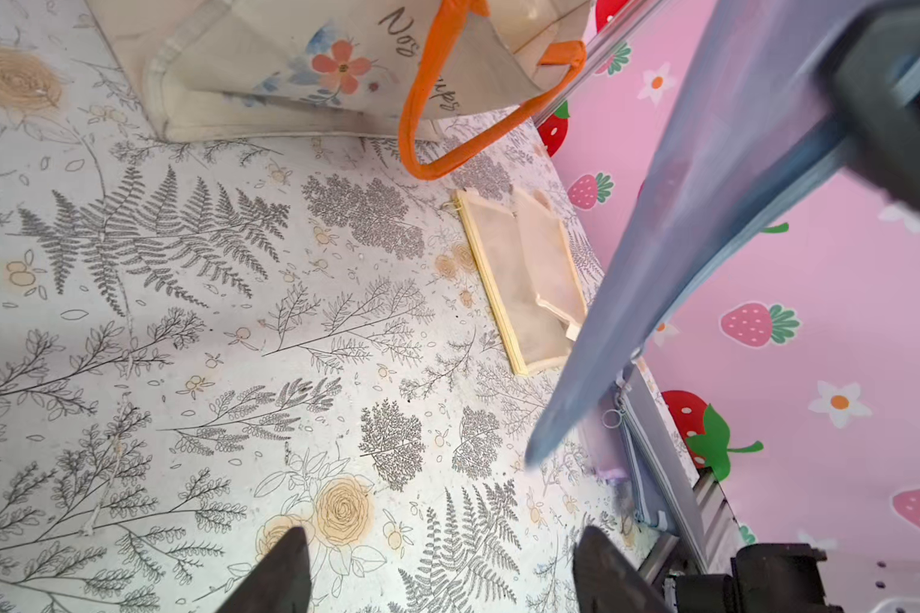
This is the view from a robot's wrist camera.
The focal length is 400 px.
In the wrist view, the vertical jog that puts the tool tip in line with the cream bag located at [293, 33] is 12.1 cm up.
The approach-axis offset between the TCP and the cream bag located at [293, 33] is 24.3 cm.
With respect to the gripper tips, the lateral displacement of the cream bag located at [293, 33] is 10.0 cm to the left.
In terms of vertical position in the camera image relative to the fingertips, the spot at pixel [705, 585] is further down.
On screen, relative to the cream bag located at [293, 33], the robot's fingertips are lower.
